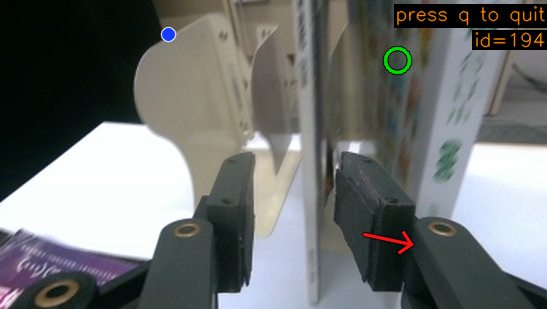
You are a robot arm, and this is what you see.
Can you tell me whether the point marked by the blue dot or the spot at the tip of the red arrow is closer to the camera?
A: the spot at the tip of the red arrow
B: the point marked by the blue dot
A

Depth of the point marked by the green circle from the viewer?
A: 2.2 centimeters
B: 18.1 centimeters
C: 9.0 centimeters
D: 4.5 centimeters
B

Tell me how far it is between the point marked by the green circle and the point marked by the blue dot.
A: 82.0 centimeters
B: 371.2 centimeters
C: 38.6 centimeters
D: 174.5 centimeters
D

